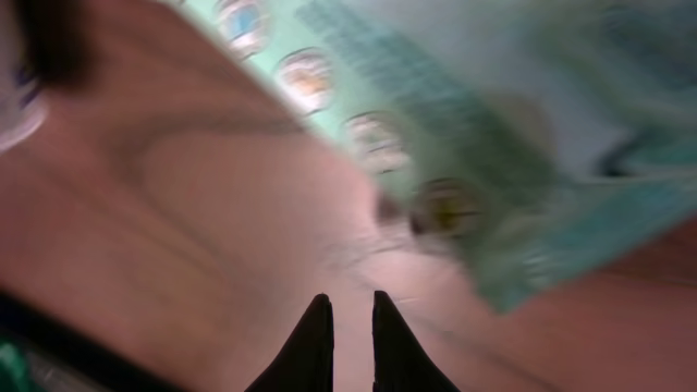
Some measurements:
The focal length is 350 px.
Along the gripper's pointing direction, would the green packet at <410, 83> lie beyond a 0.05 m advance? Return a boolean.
False
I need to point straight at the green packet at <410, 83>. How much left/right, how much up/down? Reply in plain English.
0.016 m right and 0.060 m up to line up with the green packet at <410, 83>.
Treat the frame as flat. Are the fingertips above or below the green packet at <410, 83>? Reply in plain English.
In the frame, the fingertips are below the green packet at <410, 83>.
